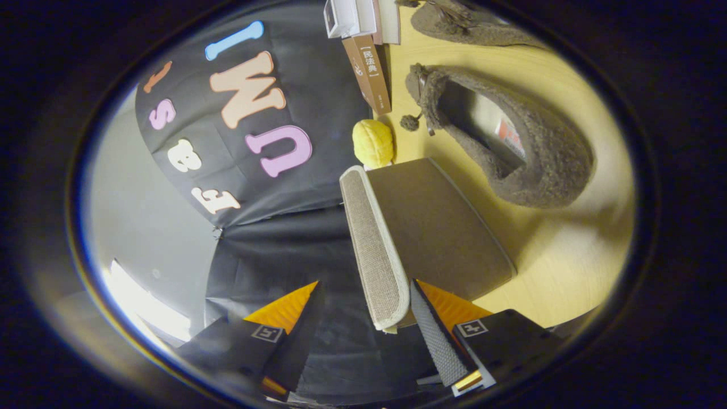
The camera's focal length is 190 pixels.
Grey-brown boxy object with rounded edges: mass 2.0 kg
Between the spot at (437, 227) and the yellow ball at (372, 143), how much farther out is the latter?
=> 26.0 cm
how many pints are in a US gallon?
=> There are 8 pints in a US gallon.
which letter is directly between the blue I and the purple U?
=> M
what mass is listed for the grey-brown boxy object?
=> 2.0 kg
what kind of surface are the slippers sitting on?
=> light wood-look surface
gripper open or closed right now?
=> The gripper is open, with a wide gap between its two fingers.
